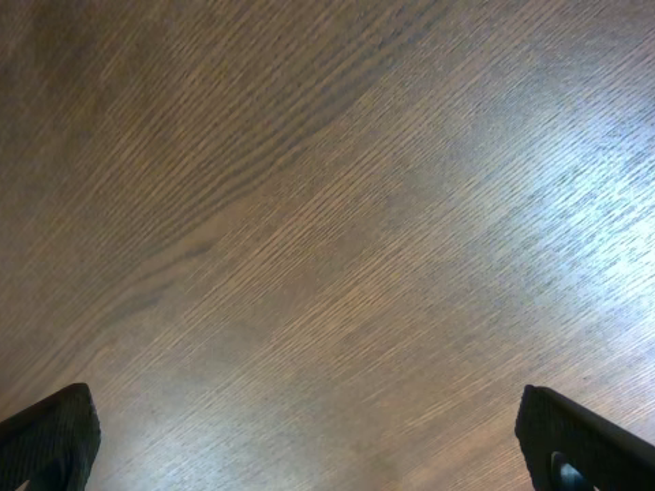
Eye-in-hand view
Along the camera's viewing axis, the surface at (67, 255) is 0.25 metres out.
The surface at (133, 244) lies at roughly 0.25 metres from the camera.
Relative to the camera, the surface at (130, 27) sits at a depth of 0.20 metres.
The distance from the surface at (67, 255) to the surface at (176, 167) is 0.09 metres.
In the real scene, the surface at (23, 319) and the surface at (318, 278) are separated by 0.19 metres, point to point.
